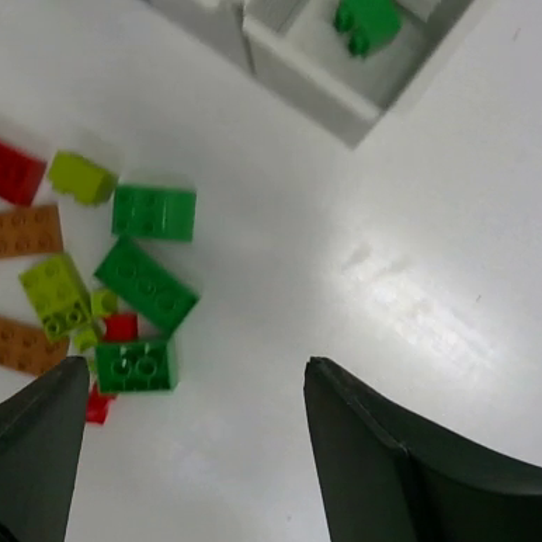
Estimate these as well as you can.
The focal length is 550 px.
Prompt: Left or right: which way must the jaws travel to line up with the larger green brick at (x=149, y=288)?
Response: left

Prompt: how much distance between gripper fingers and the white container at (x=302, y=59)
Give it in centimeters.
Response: It measures 14.6 centimeters.

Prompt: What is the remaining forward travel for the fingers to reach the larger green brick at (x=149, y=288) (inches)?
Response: Roughly 5.8 inches.

